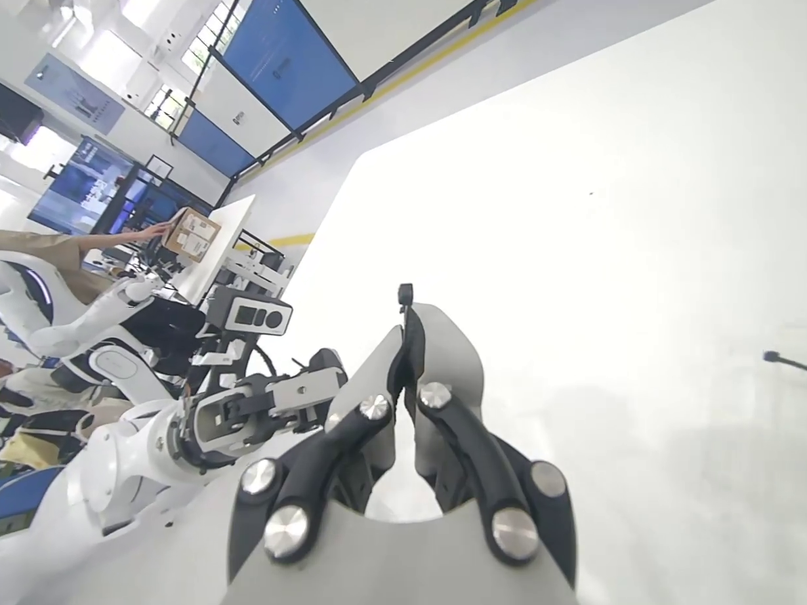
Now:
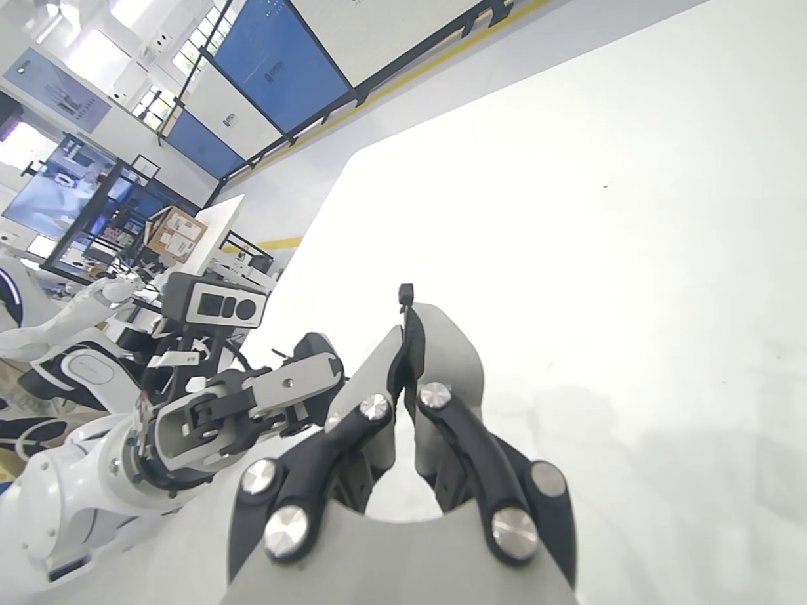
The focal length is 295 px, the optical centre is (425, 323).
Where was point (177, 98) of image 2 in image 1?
[188, 98]
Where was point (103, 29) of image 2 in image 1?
[115, 30]
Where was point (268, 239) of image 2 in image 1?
[279, 236]
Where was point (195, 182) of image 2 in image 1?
[207, 181]
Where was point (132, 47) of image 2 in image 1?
[143, 47]
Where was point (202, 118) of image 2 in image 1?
[212, 117]
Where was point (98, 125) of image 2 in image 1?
[113, 127]
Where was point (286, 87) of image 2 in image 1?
[294, 84]
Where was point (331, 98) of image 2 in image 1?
[338, 94]
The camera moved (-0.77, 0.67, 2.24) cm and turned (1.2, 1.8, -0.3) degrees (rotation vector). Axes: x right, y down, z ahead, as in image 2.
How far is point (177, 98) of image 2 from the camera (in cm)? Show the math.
Same point in image 1: (188, 98)
Lens distortion: small
Corrected for the turn = (188, 98) rotated by (-1.2, -1.8, 0.3) degrees = (177, 101)
Disparity in y = 101 - 98 = 3 px, too small to triangulate
Depth: about 331.9 cm
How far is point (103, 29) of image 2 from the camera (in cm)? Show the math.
Same point in image 1: (115, 30)
Lens distortion: too large to triangulate
Depth: about 314.7 cm
